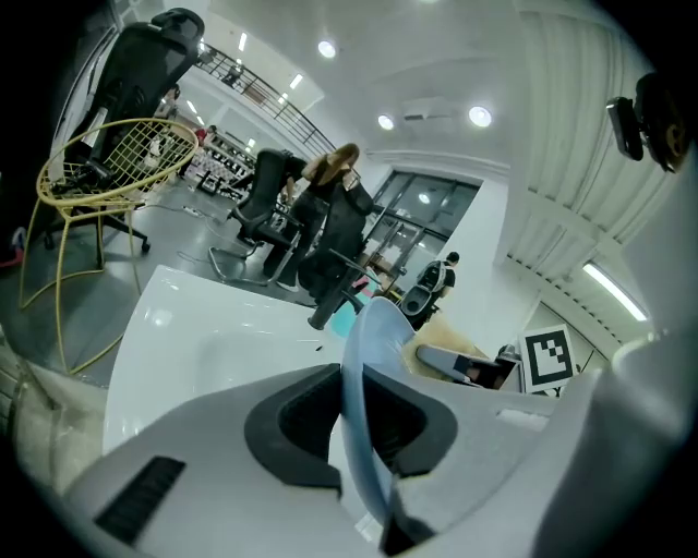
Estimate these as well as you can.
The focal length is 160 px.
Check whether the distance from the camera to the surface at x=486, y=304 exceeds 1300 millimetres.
Yep

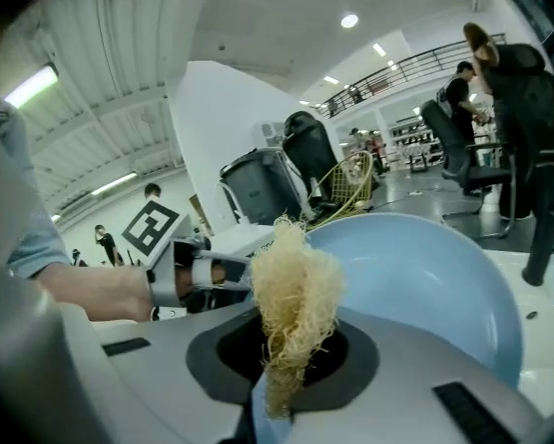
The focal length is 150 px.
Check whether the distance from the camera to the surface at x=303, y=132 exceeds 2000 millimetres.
Nope

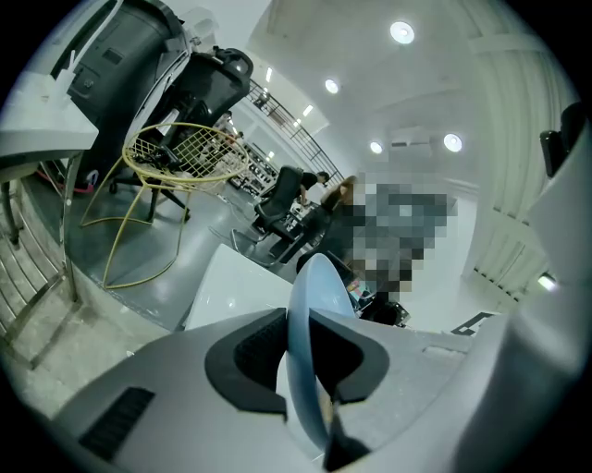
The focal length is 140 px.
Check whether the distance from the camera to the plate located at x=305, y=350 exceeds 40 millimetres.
Yep

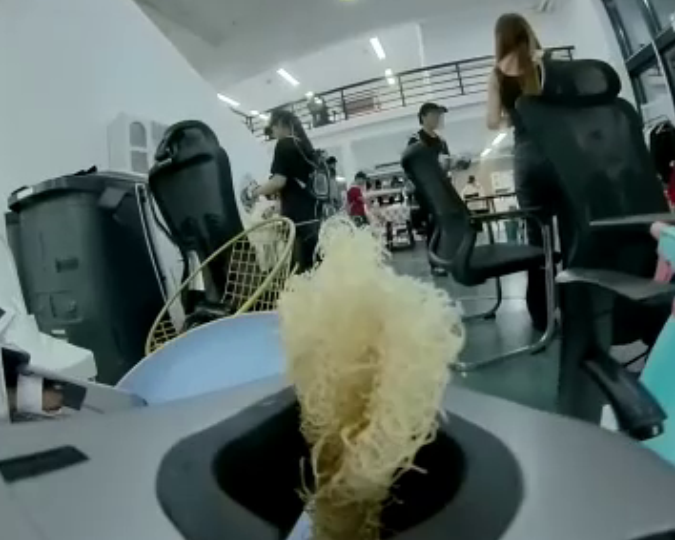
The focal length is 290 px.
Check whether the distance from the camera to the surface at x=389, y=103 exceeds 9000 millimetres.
Nope

